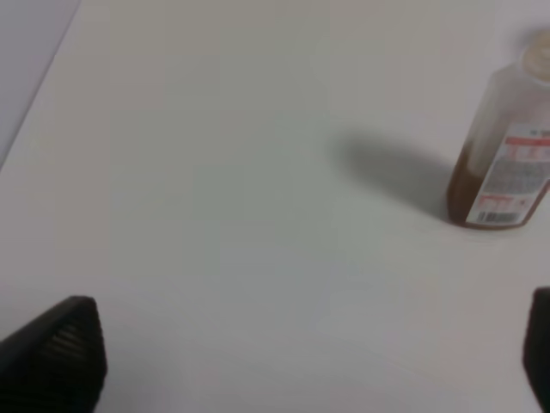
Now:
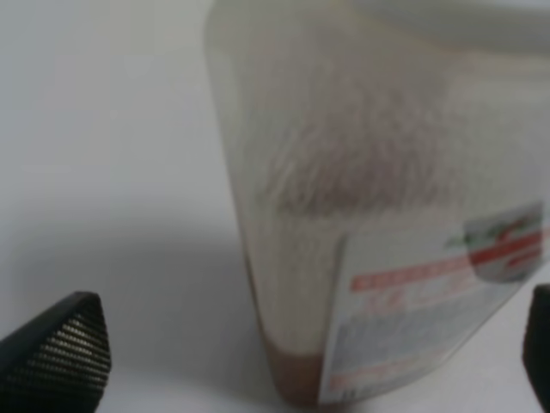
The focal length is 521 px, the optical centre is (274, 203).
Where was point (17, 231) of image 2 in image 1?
[355, 151]
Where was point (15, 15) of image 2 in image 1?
[355, 65]
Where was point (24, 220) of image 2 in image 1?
[357, 148]
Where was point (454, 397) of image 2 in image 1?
[510, 243]
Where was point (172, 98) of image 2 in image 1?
[421, 116]
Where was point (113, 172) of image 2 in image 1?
[392, 140]
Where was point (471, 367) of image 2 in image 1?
[520, 237]
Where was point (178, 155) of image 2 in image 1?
[420, 139]
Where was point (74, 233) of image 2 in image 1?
[376, 157]
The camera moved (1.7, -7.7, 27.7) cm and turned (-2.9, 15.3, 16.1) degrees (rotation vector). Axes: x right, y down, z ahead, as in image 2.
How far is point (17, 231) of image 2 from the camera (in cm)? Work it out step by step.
Same point in image 1: (355, 151)
Lens distortion: small
Corrected for the turn = (355, 151) rotated by (2.9, -15.3, -16.1) degrees = (195, 124)
Parallax in x = 195 - 17 = 178 px
Pixels from centre = 195 - 274 = -79 px
Depth = (focal length · move right - pixels from centre · move ahead) / parallax = (521 · 1.7 - (-79) · 27.7) / 178 = (885.7 - (-2188.3)) / 178 = 3074 / 178 = 17.3 cm
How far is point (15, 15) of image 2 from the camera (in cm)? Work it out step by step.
Same point in image 1: (355, 65)
Lens distortion: small
Corrected for the turn = (355, 65) rotated by (2.9, -15.3, -16.1) degrees = (171, 38)
Parallax in x = 171 - 15 = 156 px
Pixels from centre = 171 - 274 = -103 px
Depth = (focal length · move right - pixels from centre · move ahead) / parallax = (521 · 1.7 - (-103) · 27.7) / 156 = (885.7 - (-2853.1)) / 156 = 3738.8 / 156 = 24.0 cm
